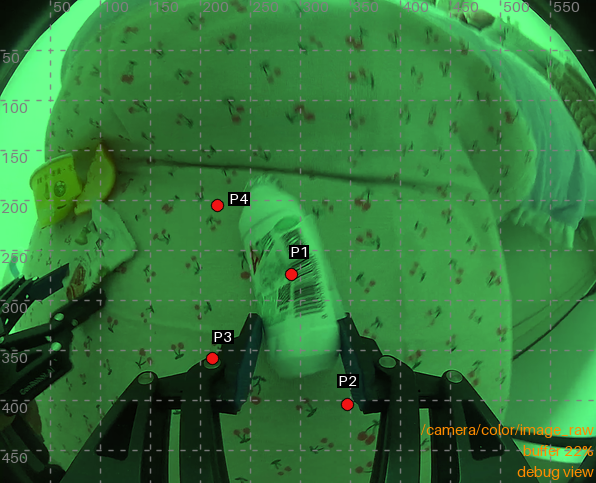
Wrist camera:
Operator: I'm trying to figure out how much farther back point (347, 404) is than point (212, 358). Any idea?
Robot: 3.9cm behind.
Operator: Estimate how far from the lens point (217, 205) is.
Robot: Roughly 16.0cm.
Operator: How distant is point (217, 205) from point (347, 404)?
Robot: approx 16.3cm
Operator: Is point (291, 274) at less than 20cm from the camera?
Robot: Yes
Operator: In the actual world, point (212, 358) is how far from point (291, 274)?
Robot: Around 5.3cm, point to point.
